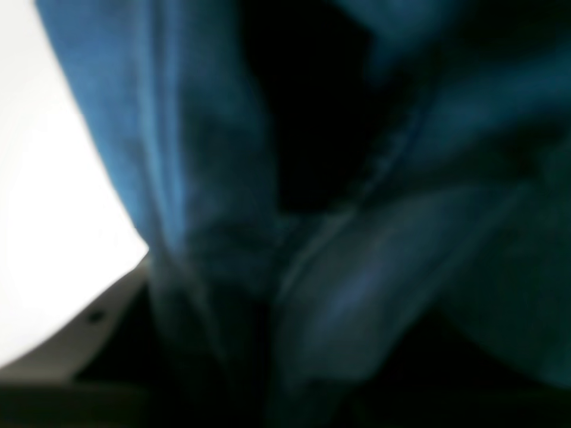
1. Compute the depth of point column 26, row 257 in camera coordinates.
About 0.134 metres.
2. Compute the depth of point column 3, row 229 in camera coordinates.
About 0.130 metres.
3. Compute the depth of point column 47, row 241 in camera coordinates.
About 0.129 metres.
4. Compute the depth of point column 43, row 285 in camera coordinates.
About 0.138 metres.
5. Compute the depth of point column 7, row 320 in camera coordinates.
About 0.151 metres.
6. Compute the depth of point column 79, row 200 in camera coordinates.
About 0.120 metres.
